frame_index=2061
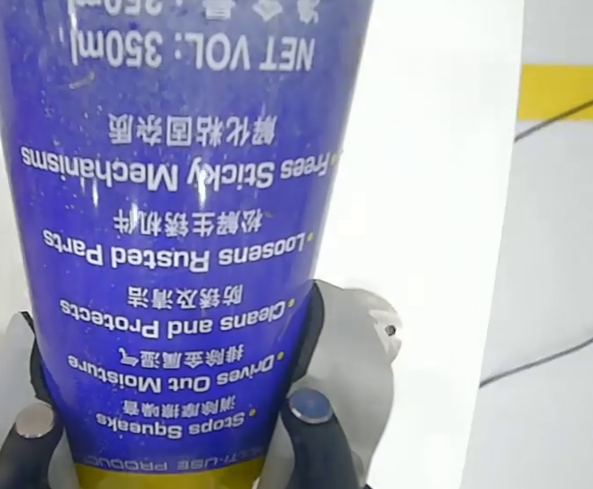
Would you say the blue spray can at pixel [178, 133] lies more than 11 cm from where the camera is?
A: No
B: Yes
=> A
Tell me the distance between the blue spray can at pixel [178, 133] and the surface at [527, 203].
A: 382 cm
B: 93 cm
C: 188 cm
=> B
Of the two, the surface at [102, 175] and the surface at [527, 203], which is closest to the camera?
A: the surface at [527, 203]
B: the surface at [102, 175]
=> B
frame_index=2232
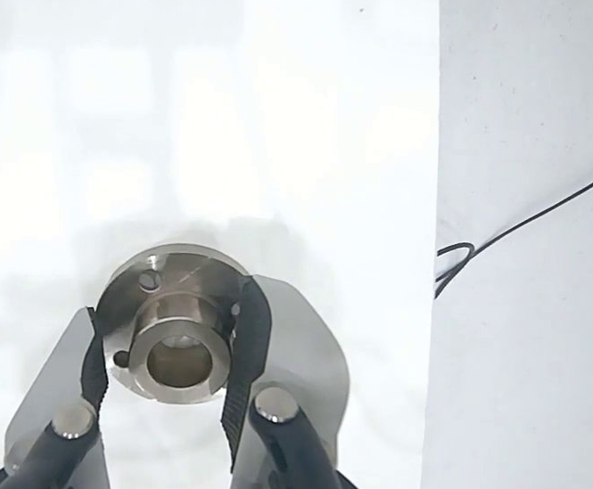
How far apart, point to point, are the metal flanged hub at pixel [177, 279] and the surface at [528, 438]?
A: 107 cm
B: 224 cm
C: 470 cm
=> A
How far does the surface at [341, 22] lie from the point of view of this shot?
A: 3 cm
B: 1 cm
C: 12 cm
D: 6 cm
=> C
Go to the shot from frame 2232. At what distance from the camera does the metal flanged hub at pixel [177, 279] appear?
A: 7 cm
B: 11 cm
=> B
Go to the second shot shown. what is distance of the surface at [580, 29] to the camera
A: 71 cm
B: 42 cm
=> A
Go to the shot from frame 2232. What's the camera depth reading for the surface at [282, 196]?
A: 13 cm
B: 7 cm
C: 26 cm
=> A
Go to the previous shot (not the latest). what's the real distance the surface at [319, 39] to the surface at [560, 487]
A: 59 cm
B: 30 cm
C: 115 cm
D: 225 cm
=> C
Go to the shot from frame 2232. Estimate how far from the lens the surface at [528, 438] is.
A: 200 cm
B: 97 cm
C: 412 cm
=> B
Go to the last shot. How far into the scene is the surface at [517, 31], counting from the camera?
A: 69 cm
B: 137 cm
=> A
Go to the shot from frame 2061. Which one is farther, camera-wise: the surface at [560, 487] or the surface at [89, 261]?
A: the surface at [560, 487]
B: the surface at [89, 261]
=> A
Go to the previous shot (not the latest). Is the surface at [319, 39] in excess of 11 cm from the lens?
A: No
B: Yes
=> A
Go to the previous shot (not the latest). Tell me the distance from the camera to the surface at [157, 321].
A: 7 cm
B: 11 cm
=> A
